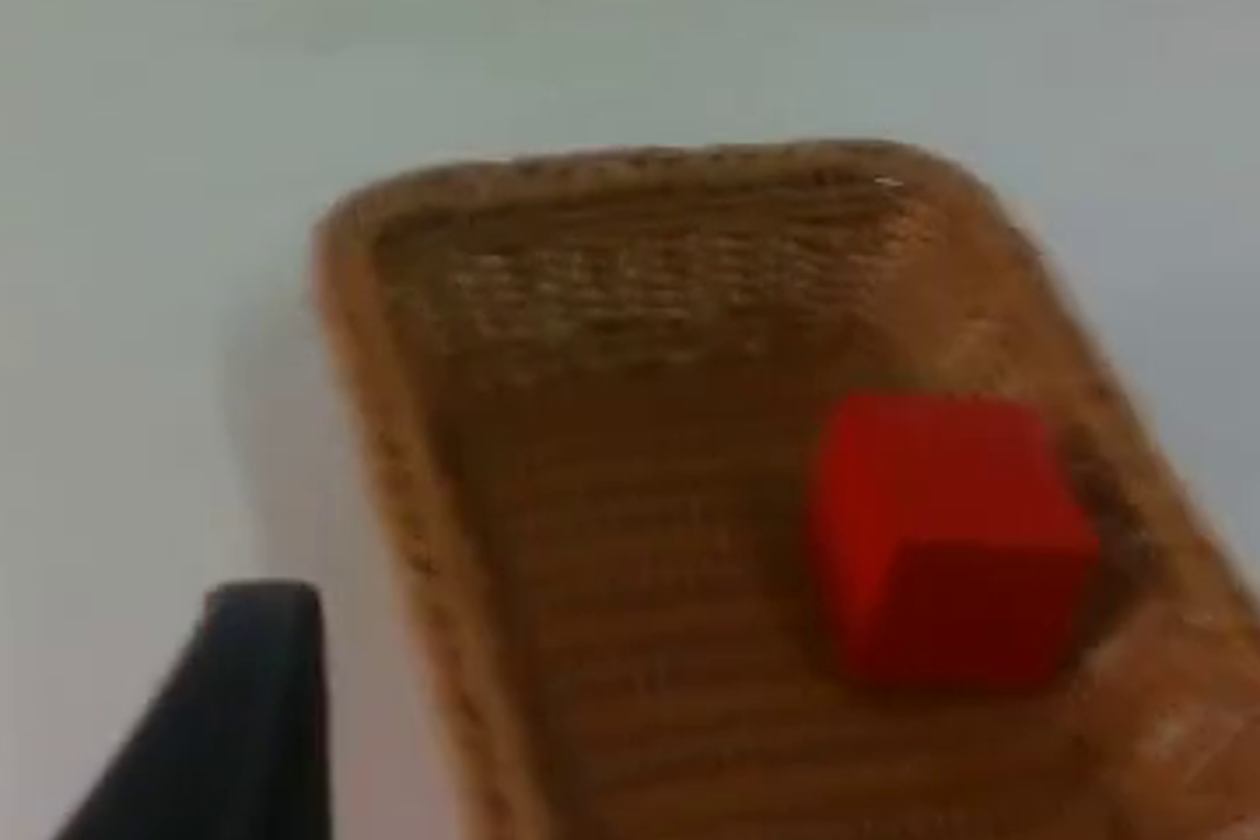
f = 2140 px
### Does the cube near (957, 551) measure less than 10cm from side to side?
Yes

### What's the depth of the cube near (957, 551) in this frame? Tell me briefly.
Roughly 49.0cm from the viewpoint.

